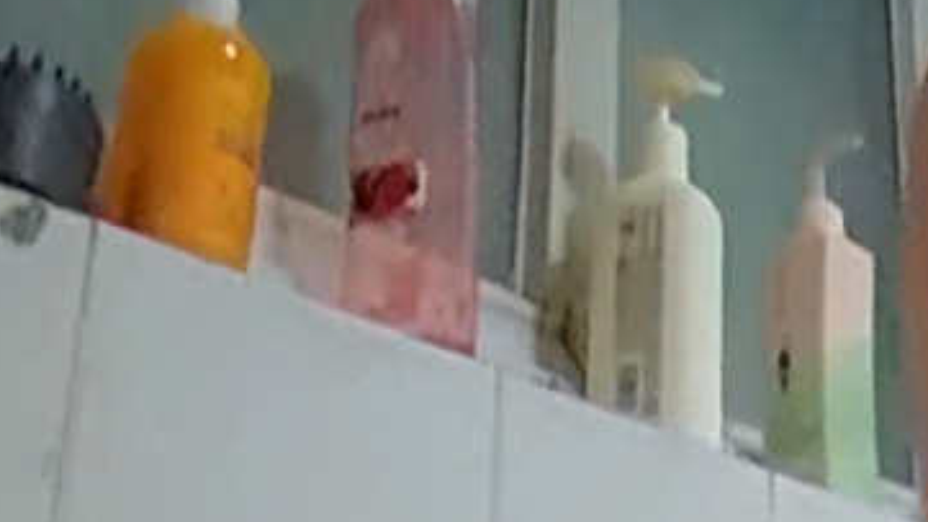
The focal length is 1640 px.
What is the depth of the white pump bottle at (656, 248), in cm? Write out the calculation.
Edge pixels: (663, 53), (658, 424)
Physical size ≈ 20.6 cm
Size in pixels = √((663 - 658)² + (424 - 53)²) = 371 px
Depth = focal length × physical size / size in pixels = 1640 × 20.6 / 371 = 91.1 cm
